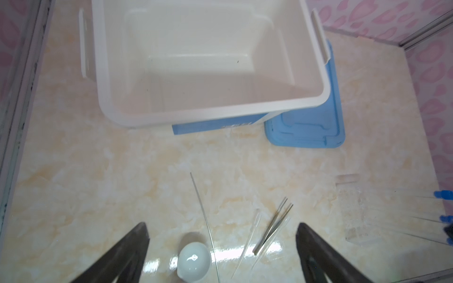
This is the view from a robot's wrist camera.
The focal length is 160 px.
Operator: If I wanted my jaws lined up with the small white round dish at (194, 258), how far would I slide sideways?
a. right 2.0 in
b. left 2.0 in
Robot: b. left 2.0 in
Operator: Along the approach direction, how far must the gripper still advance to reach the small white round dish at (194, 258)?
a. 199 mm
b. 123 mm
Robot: b. 123 mm
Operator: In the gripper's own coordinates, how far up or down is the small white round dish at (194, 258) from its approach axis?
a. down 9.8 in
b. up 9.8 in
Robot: a. down 9.8 in
